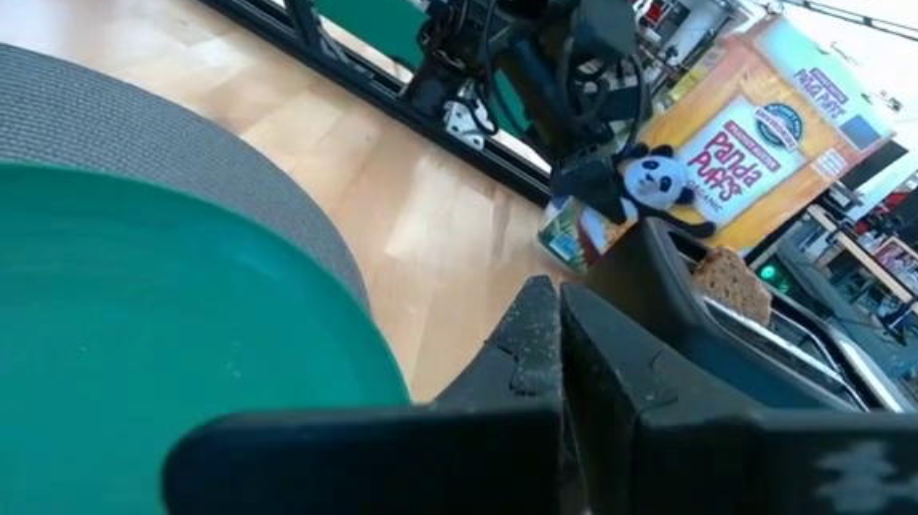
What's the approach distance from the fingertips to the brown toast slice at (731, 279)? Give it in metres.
Approximately 0.186m.

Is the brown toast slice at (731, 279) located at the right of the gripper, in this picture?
yes

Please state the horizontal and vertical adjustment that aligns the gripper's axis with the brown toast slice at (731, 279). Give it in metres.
0.123m right, 0.086m down.

